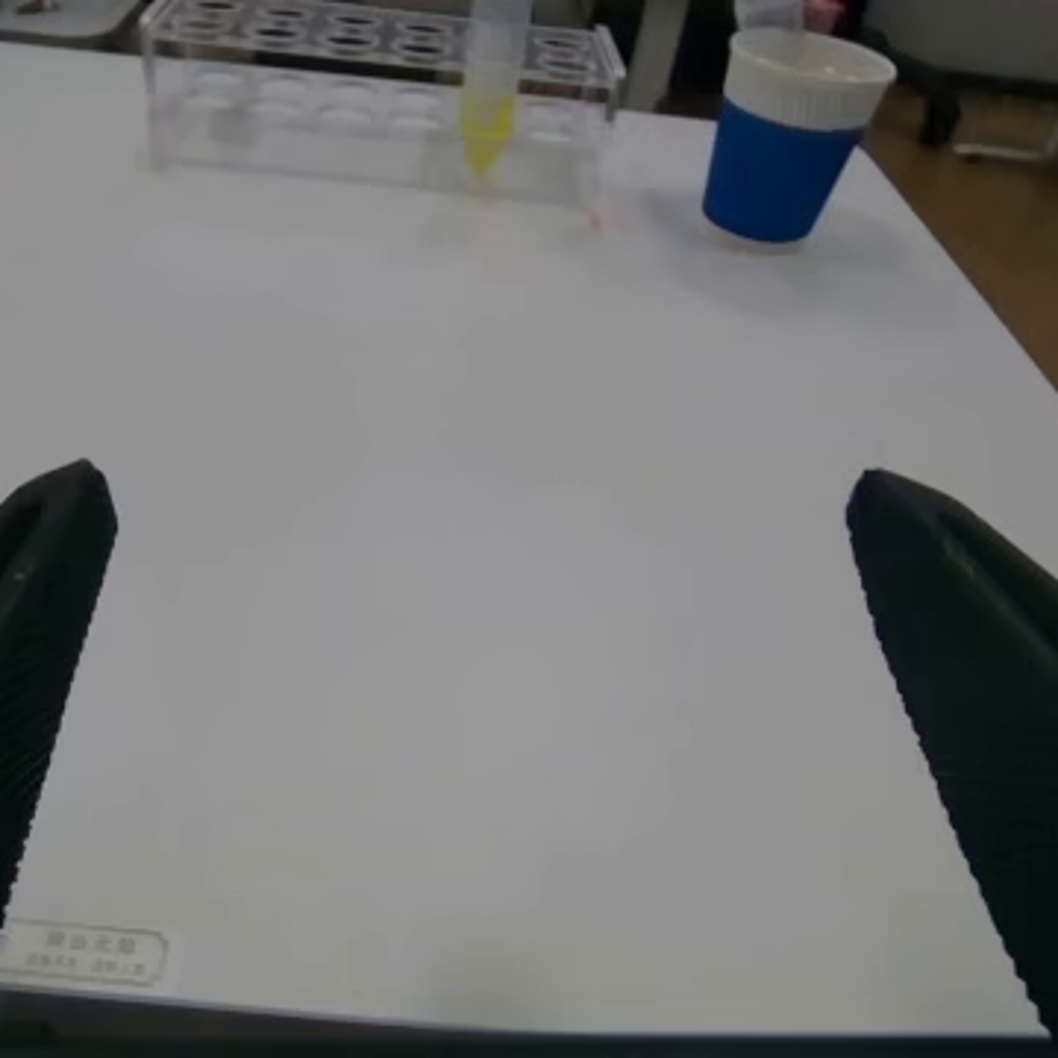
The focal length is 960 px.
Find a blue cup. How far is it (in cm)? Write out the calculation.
Position in the image: (806, 83)
Opposite edges: (717, 125), (850, 149)
Apparent size = √((850 − 717)² + (149 − 125)²) = 135 px
Actual size ≈ 6.4 cm
Distance = focal length × actual size / apparent size = 960 × 6.4 / 135 = 45.5 cm
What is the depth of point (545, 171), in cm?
51.4
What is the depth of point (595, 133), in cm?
50.3
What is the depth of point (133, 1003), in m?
0.205
